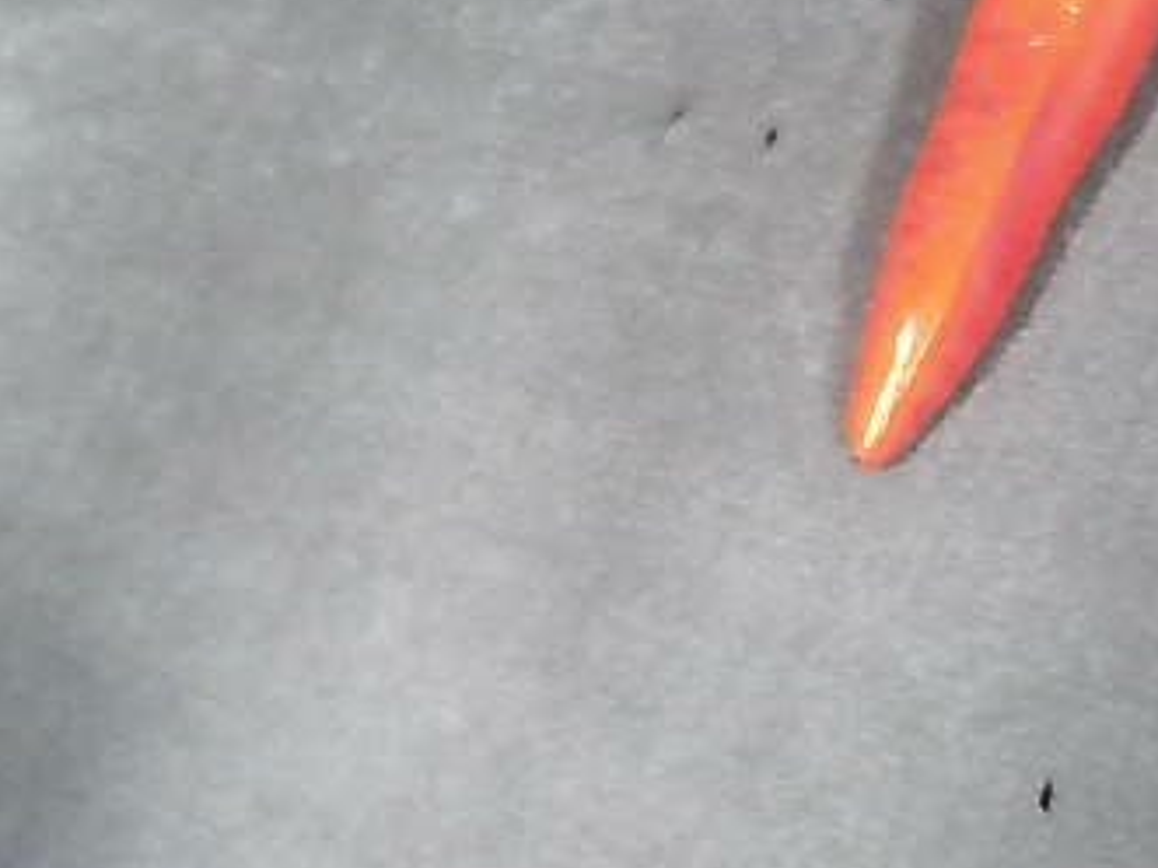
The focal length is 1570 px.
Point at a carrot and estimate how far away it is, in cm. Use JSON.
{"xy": [1026, 124], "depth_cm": 32.2}
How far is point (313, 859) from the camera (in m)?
0.350
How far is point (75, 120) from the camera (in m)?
0.427
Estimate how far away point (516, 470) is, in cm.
36.3
